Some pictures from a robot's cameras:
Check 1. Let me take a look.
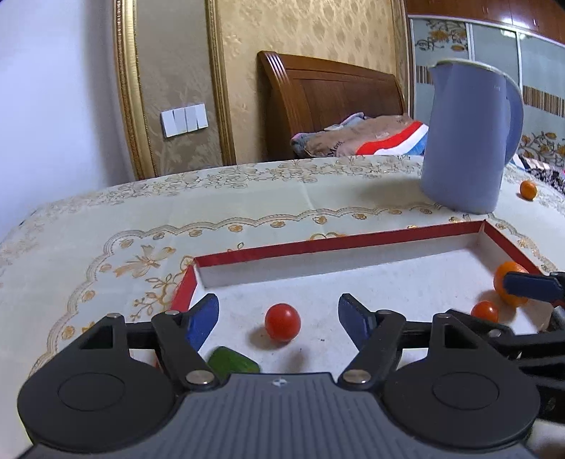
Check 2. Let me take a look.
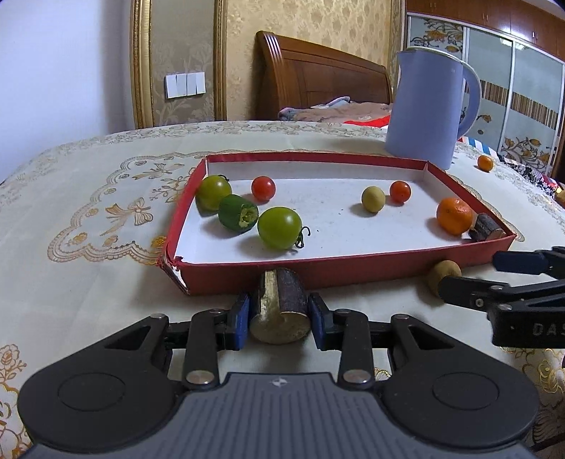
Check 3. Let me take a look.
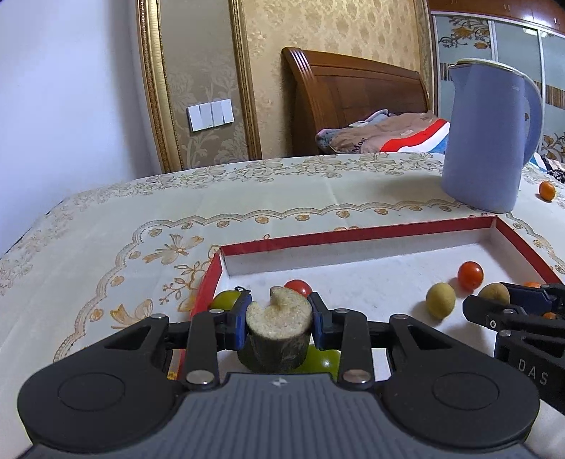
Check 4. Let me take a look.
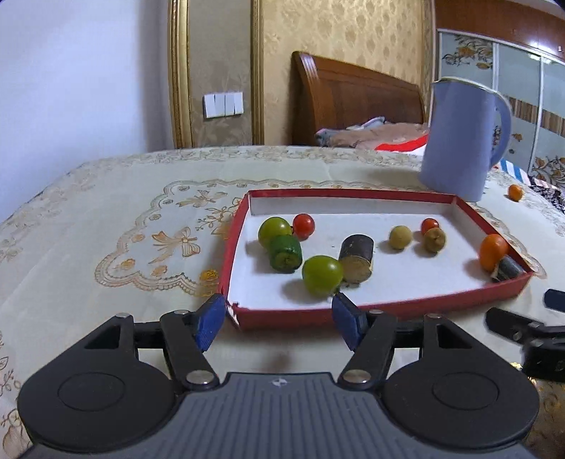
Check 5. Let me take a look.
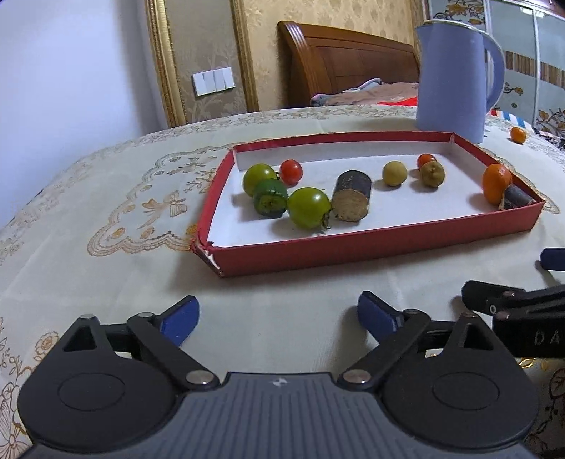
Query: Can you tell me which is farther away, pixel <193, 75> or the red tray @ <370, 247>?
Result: pixel <193, 75>
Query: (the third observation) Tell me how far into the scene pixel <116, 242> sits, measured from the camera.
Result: roughly 33 cm
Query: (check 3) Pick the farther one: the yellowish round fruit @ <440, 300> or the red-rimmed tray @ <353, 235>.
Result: the red-rimmed tray
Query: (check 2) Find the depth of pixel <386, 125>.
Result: roughly 133 cm
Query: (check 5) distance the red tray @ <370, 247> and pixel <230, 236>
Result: roughly 11 cm
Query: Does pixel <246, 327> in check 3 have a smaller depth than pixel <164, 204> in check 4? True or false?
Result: true
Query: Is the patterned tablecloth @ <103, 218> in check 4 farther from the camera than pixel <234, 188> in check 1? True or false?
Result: false
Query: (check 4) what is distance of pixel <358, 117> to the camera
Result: roughly 146 cm
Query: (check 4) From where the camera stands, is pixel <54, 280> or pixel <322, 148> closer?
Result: pixel <54, 280>
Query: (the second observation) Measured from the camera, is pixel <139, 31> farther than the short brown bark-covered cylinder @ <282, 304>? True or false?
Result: true
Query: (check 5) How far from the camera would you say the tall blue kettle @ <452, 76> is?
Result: roughly 34 cm
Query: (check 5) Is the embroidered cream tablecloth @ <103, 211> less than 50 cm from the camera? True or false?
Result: true
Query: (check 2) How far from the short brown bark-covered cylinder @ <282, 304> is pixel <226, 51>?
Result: roughly 118 cm
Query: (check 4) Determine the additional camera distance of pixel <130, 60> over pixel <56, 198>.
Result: roughly 26 cm
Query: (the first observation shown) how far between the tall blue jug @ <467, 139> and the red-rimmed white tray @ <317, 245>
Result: roughly 29 cm
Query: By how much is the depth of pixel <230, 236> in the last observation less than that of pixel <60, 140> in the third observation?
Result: 35 cm
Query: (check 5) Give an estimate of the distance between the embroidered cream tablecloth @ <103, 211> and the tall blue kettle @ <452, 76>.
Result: roughly 59 cm
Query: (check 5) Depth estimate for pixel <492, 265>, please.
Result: roughly 16 cm
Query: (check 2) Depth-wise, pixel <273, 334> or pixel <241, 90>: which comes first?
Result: pixel <273, 334>
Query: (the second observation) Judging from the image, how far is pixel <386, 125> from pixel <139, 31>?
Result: roughly 127 cm
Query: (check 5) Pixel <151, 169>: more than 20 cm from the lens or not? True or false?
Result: true
